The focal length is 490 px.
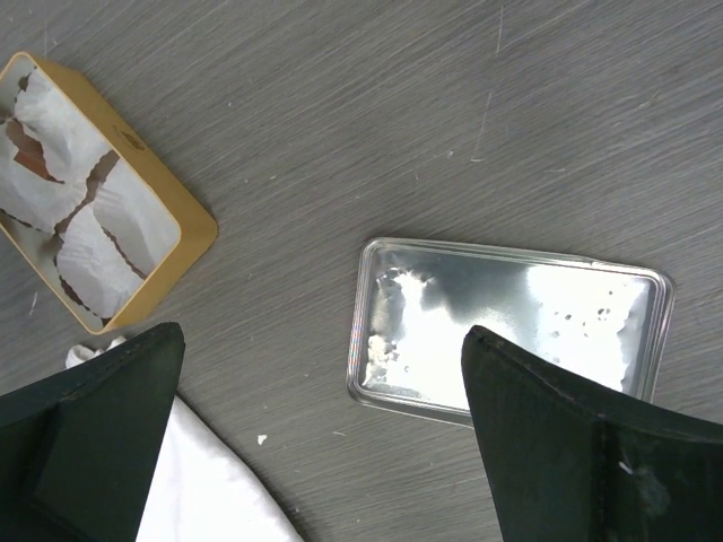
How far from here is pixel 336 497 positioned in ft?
1.231

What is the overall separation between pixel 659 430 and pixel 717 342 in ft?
0.977

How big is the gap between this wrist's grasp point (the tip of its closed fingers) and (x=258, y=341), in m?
0.239

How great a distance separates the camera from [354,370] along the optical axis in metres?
0.359

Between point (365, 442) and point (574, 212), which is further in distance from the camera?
point (365, 442)

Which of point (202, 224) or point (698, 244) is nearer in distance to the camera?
point (698, 244)

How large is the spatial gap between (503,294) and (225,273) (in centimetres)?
20.5

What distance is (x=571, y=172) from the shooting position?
0.316 meters

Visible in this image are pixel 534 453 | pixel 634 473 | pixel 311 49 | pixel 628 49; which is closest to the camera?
pixel 634 473

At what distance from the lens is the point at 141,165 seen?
1.106 feet

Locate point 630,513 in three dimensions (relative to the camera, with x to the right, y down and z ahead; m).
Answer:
(0.037, 0.034, 0.070)

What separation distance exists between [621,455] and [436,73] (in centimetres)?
29.9

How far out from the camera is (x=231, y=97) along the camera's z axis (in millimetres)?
357

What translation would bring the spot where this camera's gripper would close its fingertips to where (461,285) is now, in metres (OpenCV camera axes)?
(0.081, -0.010, 0.189)

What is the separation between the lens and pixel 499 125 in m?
0.322

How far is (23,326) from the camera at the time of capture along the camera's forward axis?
423 millimetres

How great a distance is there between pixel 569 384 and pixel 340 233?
26.4 cm

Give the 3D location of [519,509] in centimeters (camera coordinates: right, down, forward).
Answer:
(3.4, 5.2, 10.8)

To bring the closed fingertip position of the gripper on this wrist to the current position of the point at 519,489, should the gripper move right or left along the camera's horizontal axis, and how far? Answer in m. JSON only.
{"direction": "right", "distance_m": 0.048}

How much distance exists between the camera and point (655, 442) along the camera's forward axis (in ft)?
0.212

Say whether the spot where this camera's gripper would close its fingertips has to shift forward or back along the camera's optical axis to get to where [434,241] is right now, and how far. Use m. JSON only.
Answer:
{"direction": "forward", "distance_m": 0.188}

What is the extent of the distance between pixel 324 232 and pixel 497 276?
0.123m

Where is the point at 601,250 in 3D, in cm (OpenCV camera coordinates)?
(15.1, -1.3, 31.8)

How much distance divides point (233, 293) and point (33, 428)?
306 mm

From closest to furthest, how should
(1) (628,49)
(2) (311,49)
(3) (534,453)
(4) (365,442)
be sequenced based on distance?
1. (3) (534,453)
2. (1) (628,49)
3. (2) (311,49)
4. (4) (365,442)

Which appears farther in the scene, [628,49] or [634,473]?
[628,49]

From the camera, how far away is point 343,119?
34.2 centimetres
